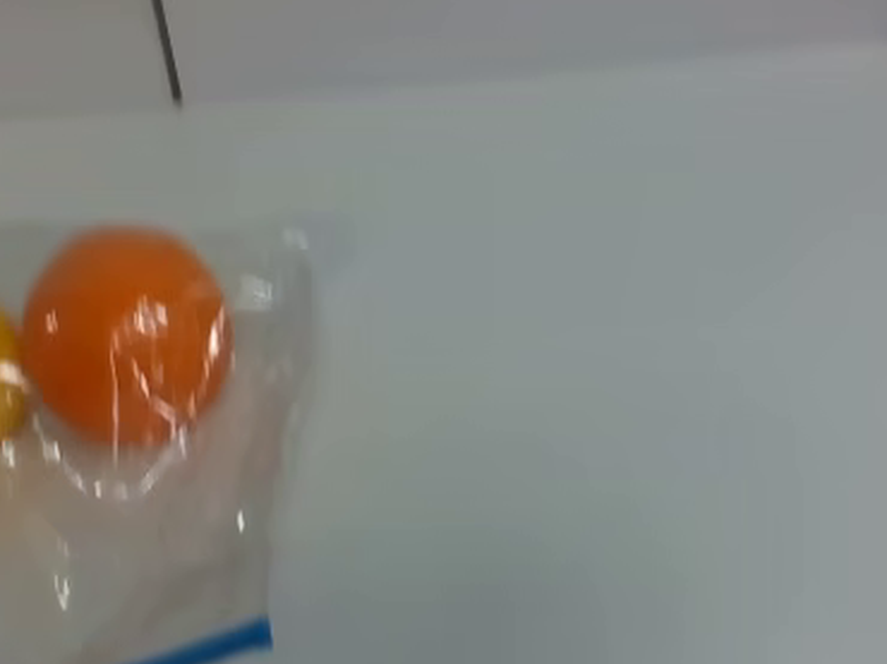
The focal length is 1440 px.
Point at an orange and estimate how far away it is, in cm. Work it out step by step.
Location: (125, 334)
Edges: (53, 261), (202, 410)
Size in pixels = √((202 − 53)² + (410 − 261)²) = 211 px
True size ≈ 7.5 cm
Distance = focal length × true size / size in pixels = 1440 × 7.5 / 211 = 51.2 cm
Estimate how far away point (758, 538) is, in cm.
45.8
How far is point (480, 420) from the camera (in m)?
0.503
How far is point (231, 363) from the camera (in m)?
0.533
